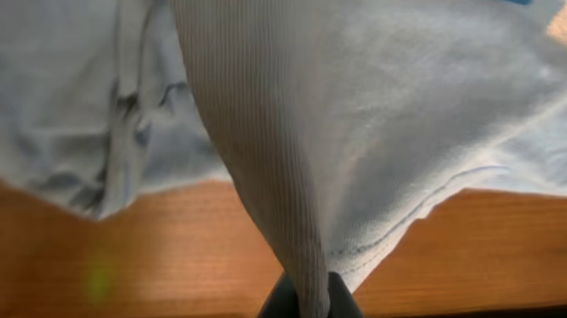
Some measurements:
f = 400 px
Operator: Figure out the three-component gripper-frame offset to the grey garment at pixel <59, 99>.
Options: right 0.079 meters, down 0.031 meters, forward 0.046 meters | left 0.079 meters, up 0.031 meters, forward 0.046 meters | left 0.079 meters, down 0.031 meters, forward 0.046 meters | right 0.079 meters, up 0.031 meters, forward 0.046 meters
Robot: left 0.079 meters, up 0.031 meters, forward 0.046 meters
